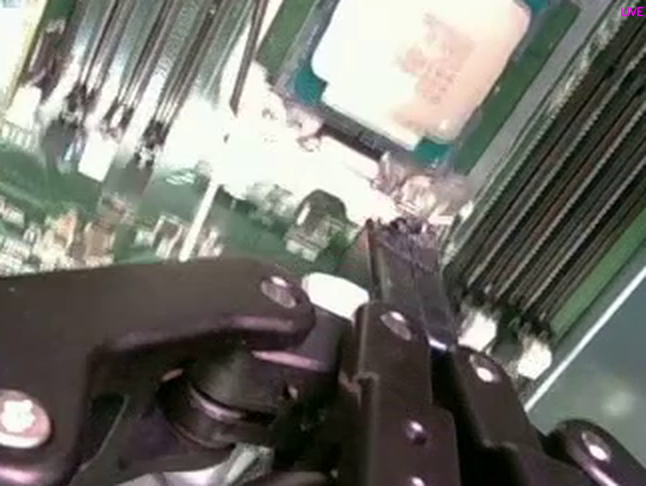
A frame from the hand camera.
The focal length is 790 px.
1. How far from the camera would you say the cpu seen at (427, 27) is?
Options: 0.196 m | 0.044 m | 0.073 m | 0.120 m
0.196 m
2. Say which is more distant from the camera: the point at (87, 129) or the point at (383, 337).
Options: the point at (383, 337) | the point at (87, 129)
the point at (87, 129)
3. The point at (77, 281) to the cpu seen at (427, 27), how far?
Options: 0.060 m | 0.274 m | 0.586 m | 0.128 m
0.128 m
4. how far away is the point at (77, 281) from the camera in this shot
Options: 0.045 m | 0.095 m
0.095 m
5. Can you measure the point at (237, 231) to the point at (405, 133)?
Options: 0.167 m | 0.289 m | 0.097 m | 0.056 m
0.056 m
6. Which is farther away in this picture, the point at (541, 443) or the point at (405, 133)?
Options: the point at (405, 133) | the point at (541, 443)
the point at (405, 133)
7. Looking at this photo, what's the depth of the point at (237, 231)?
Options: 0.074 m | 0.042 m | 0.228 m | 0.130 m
0.228 m
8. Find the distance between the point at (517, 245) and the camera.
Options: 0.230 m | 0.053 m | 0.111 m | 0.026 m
0.230 m
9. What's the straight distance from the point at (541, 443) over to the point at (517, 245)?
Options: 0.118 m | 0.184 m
0.118 m
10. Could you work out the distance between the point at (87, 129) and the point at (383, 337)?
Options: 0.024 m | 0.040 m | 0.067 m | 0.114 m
0.114 m
